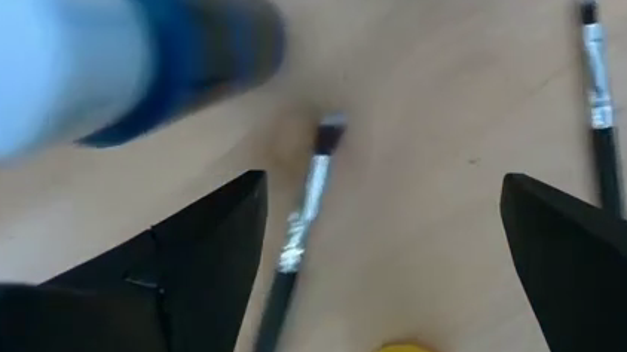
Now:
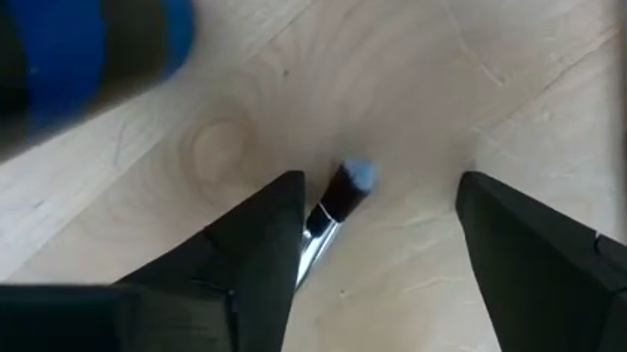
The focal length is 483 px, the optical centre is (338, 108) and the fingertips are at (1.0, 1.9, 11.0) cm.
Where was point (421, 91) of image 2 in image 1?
[440, 92]
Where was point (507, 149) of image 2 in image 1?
[503, 134]
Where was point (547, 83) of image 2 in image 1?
[529, 88]
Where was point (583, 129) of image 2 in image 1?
[556, 122]
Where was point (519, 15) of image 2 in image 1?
[510, 41]
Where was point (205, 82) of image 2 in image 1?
[289, 84]
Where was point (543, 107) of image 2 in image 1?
[527, 105]
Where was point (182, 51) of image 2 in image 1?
[275, 63]
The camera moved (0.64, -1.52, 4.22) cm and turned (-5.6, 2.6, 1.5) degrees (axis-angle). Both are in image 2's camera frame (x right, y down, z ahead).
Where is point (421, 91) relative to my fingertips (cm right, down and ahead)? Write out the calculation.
Same point in image 1: (440, 92)
Lens distortion: small
With the camera's turn undone = (440, 92) rotated by (5.6, -2.6, -1.5) degrees = (417, 42)
Parallax in y = 42 - 91 = -49 px
Pixels from centre = 42 - 108 = -66 px
Depth = (focal length × move down - pixels from centre × move ahead) / parallax = (483 × (-1.52) - (-66) × 4.22) / (-49) = (-734.16 - (-278.52)) / (-49) = -455.64 / (-49) = 9.3 cm
Right of the camera = (x - centre x) × depth / focal length = (421 - 338) × 9.3 / 483 = 1.6 cm
Down from the camera = (y - centre y) × depth / focal length = (91 - 108) × 9.3 / 483 = -0.3 cm
From the fingertips = (right, down, depth) - fingertips = (1.6, -0.3, 9.3) - (1.0, 1.9, 11.0) = (0.6, -2.2, -1.7) cm
Would closing now pinch that exact spot? no
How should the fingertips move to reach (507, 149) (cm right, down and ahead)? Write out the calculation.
Same point in image 1: (503, 134)
Lens distortion: small
With the camera's turn undone = (503, 134) rotated by (5.6, -2.6, -1.5) degrees = (479, 83)
Parallax in y = 83 - 149 = -66 px
Pixels from centre = 83 - 108 = -25 px
Depth = (focal length × move down - pixels from centre × move ahead) / parallax = (483 × (-1.52) - (-25) × 4.22) / (-66) = (-734.16 - (-105.5)) / (-66) = -628.66 / (-66) = 9.5 cm
Right of the camera = (x - centre x) × depth / focal length = (507 - 338) × 9.5 / 483 = 3.3 cm
Down from the camera = (y - centre y) × depth / focal length = (149 - 108) × 9.5 / 483 = 0.8 cm
From the fingertips = (right, down, depth) - fingertips = (3.3, 0.8, 9.5) - (1.0, 1.9, 11.0) = (2.3, -1.1, -1.5) cm
Would closing now pinch that exact spot? maybe
